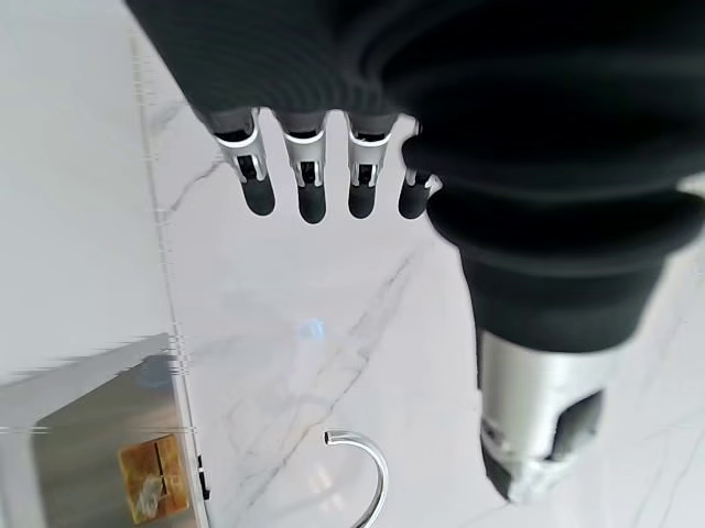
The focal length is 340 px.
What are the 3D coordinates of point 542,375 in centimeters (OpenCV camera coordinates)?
(3.6, 1.7, 6.5)

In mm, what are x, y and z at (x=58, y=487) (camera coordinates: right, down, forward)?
(-374, 255, 421)

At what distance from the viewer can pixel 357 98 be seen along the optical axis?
7.4cm

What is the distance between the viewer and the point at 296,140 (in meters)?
0.143

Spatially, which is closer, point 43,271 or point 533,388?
point 533,388

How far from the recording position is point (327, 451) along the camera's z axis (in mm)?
650

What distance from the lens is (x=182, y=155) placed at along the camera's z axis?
59.0cm

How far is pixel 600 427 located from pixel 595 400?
0.989m

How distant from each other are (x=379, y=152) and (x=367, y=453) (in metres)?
0.661

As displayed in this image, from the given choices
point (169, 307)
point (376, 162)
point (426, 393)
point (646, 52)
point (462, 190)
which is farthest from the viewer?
point (426, 393)

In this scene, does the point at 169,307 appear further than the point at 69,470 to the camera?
Yes

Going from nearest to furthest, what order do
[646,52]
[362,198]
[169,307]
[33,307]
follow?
[646,52] → [362,198] → [33,307] → [169,307]

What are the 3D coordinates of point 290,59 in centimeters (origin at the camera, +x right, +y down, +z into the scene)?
(-1.3, -4.5, 6.8)

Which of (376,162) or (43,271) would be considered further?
(43,271)

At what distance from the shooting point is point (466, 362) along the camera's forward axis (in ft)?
2.390

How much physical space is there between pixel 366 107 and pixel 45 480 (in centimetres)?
58.9

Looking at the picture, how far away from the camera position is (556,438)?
0.075m

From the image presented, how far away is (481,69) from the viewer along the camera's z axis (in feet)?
0.162

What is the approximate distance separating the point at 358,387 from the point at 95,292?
45.6 centimetres

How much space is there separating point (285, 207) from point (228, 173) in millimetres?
115

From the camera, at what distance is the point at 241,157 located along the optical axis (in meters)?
0.141

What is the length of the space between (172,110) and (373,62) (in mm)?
671

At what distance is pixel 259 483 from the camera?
0.609m
